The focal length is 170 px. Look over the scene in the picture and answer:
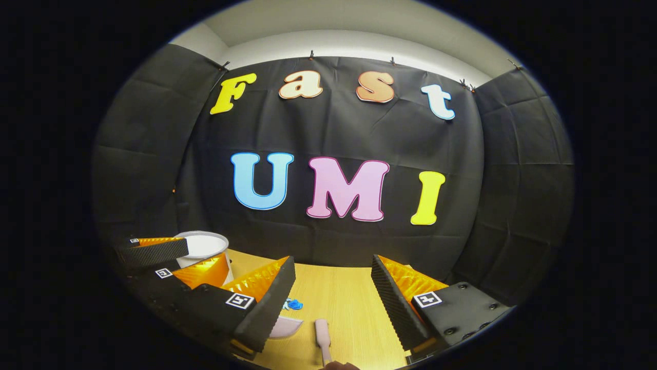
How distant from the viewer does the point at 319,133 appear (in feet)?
2.063

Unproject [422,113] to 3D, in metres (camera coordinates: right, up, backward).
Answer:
(0.425, 0.428, -0.551)

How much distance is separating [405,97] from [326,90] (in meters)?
0.347

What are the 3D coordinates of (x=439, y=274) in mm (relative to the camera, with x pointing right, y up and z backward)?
(653, -473, -707)

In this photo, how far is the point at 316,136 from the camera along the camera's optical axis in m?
0.633

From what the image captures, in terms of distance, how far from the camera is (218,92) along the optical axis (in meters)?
0.646

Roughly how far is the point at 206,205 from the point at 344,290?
81.4cm

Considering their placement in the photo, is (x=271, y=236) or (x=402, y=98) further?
(x=271, y=236)

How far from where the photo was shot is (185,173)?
65.8 cm

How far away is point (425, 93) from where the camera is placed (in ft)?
1.710

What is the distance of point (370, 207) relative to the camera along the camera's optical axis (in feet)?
2.188

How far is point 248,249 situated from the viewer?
2.597 feet

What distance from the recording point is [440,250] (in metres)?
0.676

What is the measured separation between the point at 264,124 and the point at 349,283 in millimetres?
847

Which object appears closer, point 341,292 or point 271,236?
point 341,292

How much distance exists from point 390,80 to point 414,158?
1.404 feet

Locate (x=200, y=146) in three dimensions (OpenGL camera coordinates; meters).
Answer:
(-0.666, 0.334, -0.680)

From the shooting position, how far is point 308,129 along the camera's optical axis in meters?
0.628

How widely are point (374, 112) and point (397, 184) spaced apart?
0.348 metres

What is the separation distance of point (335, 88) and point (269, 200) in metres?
0.627
